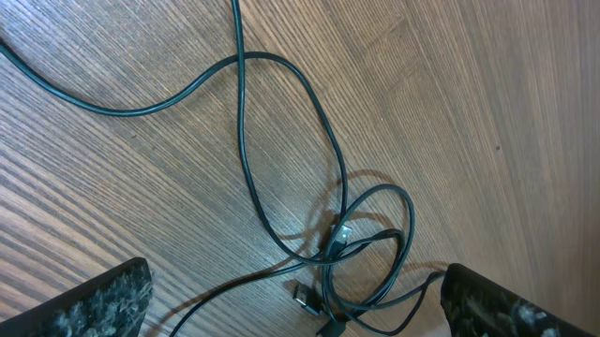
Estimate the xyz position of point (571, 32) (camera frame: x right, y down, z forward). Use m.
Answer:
(0.266, -0.135, 0.296)

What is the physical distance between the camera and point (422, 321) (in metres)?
0.334

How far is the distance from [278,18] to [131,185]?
0.121 metres

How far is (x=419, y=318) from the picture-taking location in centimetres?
33.0

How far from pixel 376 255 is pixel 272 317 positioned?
10.2 cm

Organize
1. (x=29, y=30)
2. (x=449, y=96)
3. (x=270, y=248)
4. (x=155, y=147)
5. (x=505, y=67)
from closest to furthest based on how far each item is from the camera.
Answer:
1. (x=29, y=30)
2. (x=155, y=147)
3. (x=270, y=248)
4. (x=449, y=96)
5. (x=505, y=67)

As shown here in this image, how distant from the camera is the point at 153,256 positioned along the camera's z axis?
0.177 meters

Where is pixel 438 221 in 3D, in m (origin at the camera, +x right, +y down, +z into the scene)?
(0.132, 0.050, 0.292)

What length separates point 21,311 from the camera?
0.507 ft

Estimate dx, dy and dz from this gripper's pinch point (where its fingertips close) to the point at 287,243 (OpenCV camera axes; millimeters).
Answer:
(-9, 20, 123)

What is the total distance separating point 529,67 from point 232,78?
0.925 ft

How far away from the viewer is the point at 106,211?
15.8cm

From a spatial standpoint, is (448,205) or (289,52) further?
(448,205)

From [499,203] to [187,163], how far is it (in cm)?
32.8

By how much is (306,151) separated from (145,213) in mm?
102

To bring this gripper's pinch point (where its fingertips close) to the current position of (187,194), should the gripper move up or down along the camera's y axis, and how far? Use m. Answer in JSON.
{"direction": "up", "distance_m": 0.019}

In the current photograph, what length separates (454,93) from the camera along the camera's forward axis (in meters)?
0.249

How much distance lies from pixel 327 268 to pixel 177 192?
0.125m

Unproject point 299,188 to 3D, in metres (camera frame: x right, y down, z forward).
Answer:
(-0.001, 0.013, 0.208)

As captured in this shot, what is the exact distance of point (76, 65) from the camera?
135 millimetres

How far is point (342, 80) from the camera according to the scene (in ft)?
0.650

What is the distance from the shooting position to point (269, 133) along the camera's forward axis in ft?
0.612

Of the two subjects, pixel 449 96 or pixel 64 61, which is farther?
pixel 449 96

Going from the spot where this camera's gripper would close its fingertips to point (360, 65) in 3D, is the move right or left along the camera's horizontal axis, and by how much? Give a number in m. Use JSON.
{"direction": "right", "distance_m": 0.041}

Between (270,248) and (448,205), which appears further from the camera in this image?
(448,205)

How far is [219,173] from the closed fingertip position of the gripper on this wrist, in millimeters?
102

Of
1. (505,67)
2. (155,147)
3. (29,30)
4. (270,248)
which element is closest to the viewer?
(29,30)
